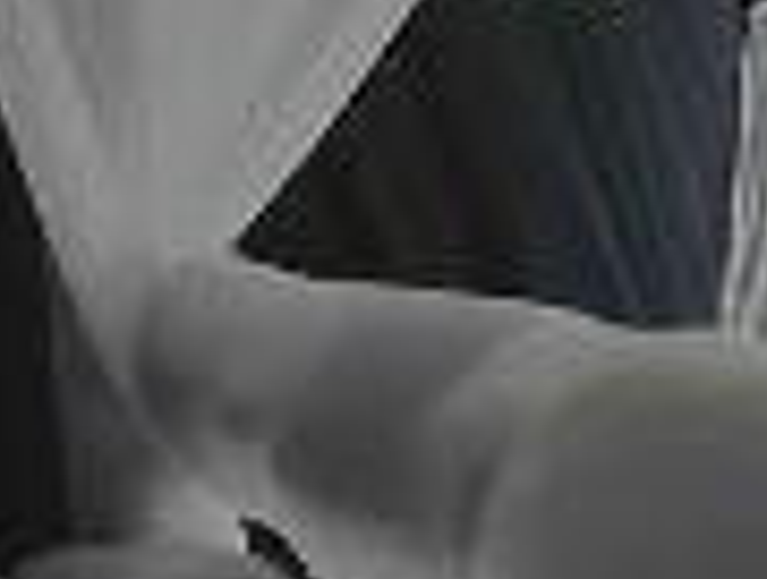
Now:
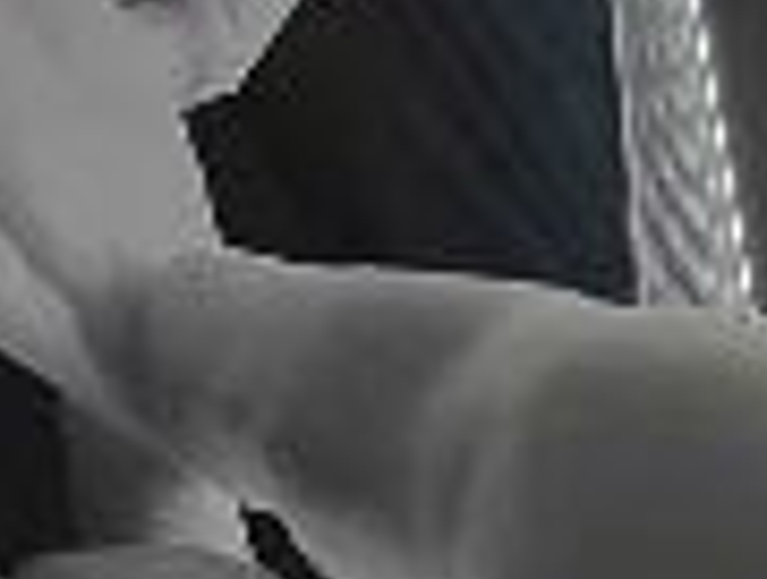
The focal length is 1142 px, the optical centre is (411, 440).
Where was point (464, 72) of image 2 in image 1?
[612, 125]
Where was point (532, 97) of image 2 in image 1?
[665, 177]
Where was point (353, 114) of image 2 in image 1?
[513, 117]
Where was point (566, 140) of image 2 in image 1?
[686, 231]
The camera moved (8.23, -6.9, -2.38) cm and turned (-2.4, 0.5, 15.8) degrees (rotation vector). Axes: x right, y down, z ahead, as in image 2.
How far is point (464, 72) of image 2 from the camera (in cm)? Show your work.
In image 1: (612, 125)
Lens distortion: too large to triangulate
Depth: about 168.1 cm
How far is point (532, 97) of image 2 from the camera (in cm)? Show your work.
In image 1: (665, 177)
Lens distortion: too large to triangulate
Depth: about 189.2 cm
